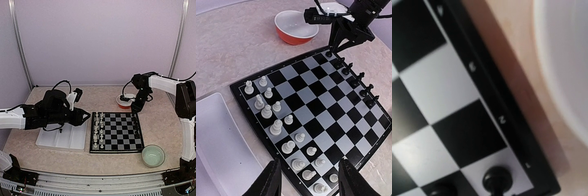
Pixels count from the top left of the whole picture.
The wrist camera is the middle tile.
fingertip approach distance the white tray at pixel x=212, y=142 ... 11 cm
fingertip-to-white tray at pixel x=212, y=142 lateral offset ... left by 17 cm
